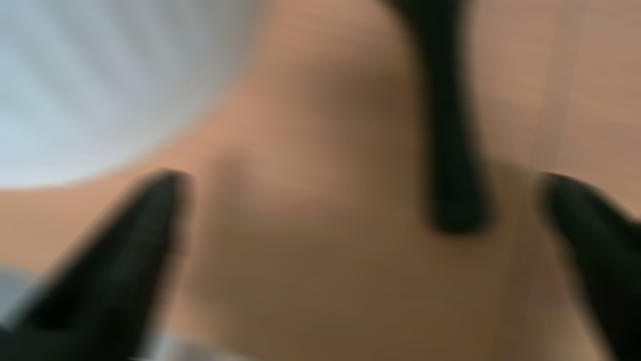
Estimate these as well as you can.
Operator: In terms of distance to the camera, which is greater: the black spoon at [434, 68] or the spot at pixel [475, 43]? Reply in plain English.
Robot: the spot at pixel [475, 43]
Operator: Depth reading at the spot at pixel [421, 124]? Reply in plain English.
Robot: It's about 9 in away.
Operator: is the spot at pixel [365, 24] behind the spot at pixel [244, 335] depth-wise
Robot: Yes
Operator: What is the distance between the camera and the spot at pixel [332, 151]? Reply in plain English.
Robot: 9 in.
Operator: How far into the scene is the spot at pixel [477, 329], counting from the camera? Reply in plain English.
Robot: It's roughly 7 in from the lens.
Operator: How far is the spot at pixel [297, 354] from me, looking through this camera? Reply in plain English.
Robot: Its depth is about 7 in.
